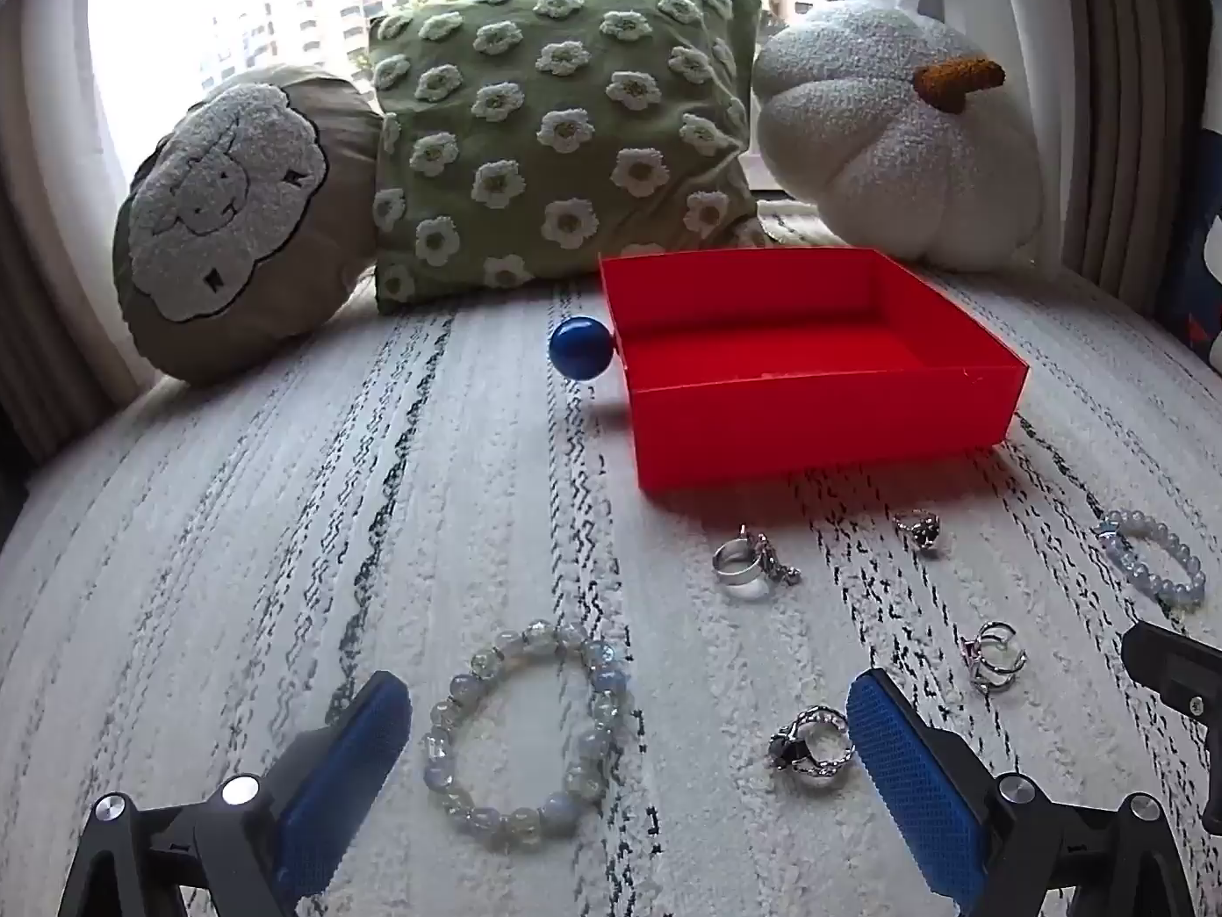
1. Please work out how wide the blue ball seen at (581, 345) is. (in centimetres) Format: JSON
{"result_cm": 3.3}
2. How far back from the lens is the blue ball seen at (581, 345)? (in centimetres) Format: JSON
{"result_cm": 26.1}
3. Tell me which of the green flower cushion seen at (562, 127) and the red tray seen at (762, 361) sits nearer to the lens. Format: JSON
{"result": "red tray"}
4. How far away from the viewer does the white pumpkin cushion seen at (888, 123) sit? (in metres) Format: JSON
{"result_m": 0.348}
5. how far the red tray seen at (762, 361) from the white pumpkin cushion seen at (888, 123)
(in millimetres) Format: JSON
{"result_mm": 316}
